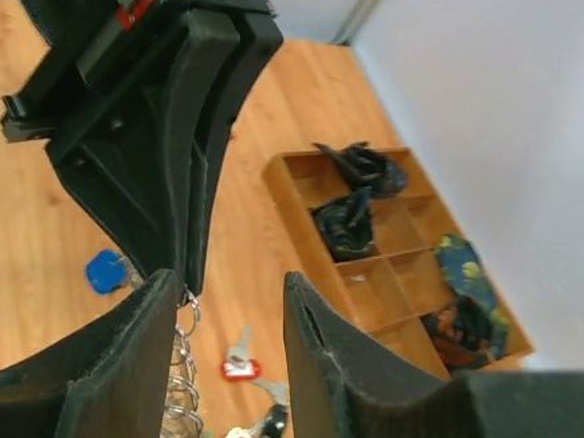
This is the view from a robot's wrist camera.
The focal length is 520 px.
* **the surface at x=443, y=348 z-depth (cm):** 62
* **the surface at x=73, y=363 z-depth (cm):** 8
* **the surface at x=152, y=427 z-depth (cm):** 11
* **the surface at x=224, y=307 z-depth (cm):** 58
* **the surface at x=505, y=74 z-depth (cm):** 80
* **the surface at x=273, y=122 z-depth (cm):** 80
